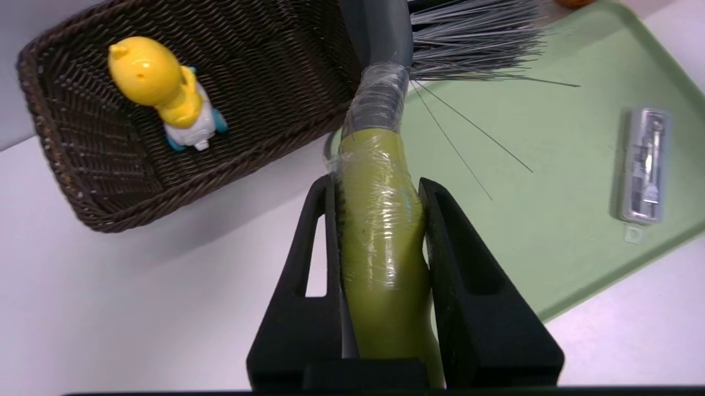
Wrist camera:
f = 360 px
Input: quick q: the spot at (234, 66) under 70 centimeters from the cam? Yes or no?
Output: Yes.
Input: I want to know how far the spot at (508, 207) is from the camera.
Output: 36.6 centimeters.
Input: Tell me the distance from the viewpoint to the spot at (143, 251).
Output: 37.6 centimeters.
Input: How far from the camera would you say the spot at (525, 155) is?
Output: 37.8 centimeters.
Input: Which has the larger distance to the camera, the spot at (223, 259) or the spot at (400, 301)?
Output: The spot at (223, 259).
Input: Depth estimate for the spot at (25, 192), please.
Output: 39.8 centimeters.
